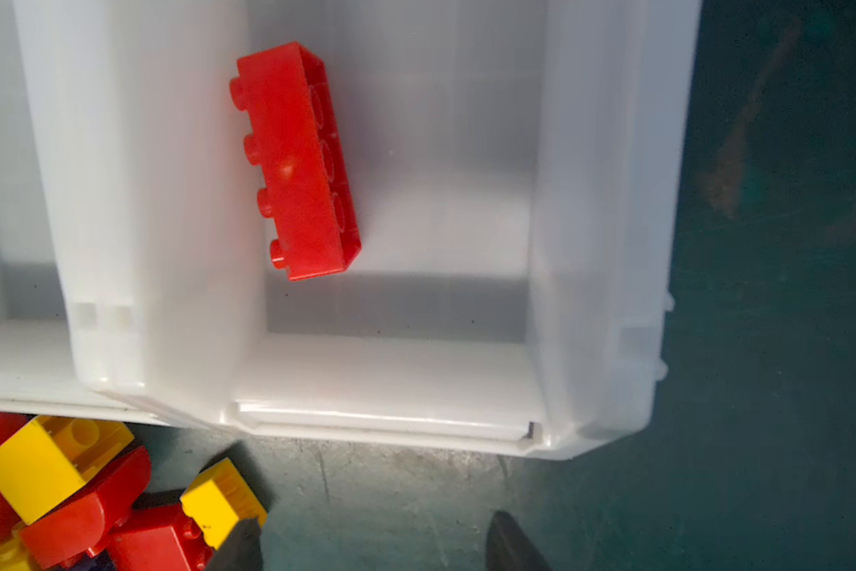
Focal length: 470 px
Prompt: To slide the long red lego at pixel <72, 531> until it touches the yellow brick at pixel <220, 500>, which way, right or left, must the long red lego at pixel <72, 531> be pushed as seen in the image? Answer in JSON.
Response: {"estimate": "right"}

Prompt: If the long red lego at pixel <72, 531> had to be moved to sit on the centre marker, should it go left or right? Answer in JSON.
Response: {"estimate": "right"}

